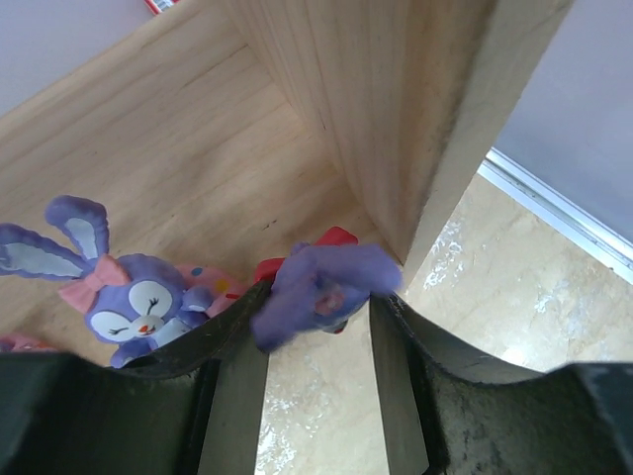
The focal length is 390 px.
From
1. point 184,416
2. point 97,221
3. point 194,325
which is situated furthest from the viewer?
point 194,325

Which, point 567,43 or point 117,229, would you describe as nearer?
point 117,229

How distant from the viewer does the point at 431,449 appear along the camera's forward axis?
0.225 feet

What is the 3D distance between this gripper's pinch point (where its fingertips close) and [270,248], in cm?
4.2

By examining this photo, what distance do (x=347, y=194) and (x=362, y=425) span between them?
26.0 cm

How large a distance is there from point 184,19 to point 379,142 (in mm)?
189

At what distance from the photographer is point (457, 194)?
0.095 m

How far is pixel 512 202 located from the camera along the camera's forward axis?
0.380m

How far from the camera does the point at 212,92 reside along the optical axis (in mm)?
204

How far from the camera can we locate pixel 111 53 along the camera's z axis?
0.722 feet

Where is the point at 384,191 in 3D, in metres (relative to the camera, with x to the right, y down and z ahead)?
(0.018, -0.015, 0.115)

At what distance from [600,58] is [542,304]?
20.5 centimetres

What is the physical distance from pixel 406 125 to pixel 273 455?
14.64 inches

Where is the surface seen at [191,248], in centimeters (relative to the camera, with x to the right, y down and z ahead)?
(-6.4, 0.3, 18.6)

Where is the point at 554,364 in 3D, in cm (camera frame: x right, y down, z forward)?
(20.6, 10.9, 34.5)

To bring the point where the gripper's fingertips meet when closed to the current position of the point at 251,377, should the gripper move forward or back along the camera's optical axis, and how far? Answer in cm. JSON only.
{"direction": "back", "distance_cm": 4.4}

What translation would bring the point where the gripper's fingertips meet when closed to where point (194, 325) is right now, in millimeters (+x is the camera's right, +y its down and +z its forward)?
(-50, 14, 5)

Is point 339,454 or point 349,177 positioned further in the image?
point 339,454

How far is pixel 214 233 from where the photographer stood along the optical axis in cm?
18.6

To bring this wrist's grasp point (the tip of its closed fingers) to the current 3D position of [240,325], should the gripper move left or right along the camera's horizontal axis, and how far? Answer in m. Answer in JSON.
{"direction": "left", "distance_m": 0.020}

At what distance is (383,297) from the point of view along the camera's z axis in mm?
125

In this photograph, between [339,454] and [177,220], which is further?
[339,454]

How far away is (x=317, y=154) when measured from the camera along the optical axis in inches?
7.38

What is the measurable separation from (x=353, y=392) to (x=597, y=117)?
12.46 inches

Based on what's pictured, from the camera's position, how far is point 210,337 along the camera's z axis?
9.0cm

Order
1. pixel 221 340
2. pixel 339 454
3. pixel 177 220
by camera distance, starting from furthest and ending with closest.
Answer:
pixel 339 454, pixel 177 220, pixel 221 340

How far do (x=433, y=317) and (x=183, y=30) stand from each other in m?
0.305
